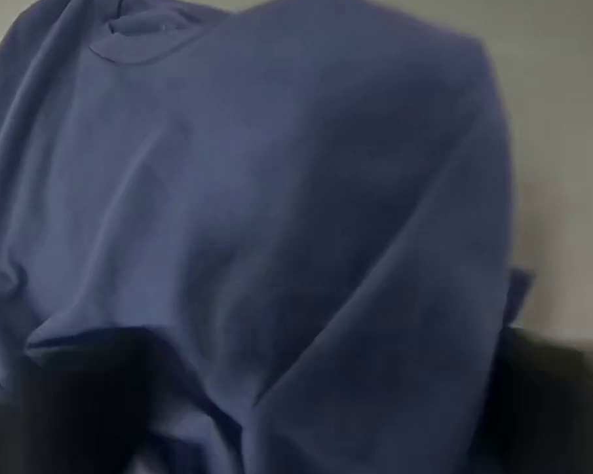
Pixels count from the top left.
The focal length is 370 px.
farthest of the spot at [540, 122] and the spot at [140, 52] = The spot at [140, 52]
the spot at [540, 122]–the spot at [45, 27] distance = 31 centimeters
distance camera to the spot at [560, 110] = 12 centimeters
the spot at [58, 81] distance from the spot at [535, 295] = 27 centimeters
